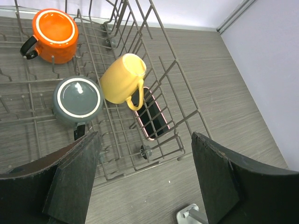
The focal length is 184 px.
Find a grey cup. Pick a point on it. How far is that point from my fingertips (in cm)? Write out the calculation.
Where the fingertips would meet: pixel (145, 135), depth ~ 14.9 cm
Grey cup: pixel (76, 100), depth ~ 31.5 cm
Ahead = object depth - fingertip depth = 31.5 - 14.9 = 16.6 cm
Right of the fingertips ~ -12.3 cm
Down from the fingertips ~ -4.0 cm
Distance = sqrt(ahead**2 + right**2 + down**2) = sqrt(16.6**2 + (-12.3)**2 + (-4.0)**2) = 21.0 cm
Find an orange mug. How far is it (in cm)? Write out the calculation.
Location: (55, 28)
Edges: (46, 60), (56, 9)
Apparent span = sqrt((56 - 46)**2 + (60 - 9)**2) = 52 px
Actual span ~ 11.1 cm
Depth = focal length * actual span / apparent span = 184 * 11.1 / 52 = 39.3 cm
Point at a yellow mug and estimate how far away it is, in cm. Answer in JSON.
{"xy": [122, 77], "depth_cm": 36.8}
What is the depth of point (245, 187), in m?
0.069
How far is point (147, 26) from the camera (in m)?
0.355
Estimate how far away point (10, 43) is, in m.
0.423
